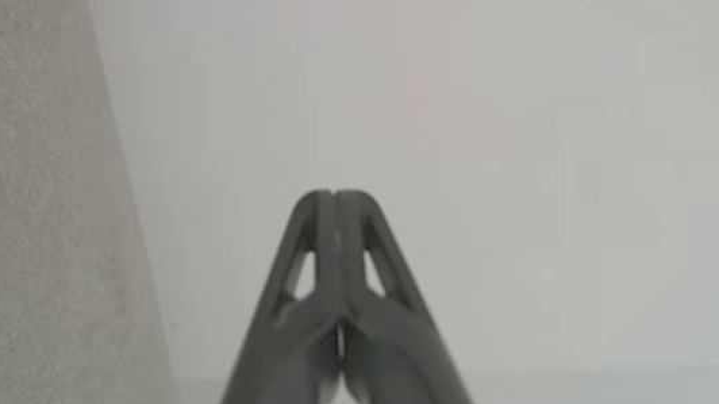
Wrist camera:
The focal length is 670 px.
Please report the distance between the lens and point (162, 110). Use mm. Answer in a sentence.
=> I'd say 649mm.
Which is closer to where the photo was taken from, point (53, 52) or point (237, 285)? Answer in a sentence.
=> Point (53, 52) sits closer.
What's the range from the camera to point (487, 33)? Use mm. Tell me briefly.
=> 590mm.
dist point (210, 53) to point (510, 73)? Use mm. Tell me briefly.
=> Roughly 281mm in a straight line.
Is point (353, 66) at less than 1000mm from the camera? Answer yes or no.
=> yes
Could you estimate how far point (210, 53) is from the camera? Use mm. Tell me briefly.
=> Somewhere near 608mm.
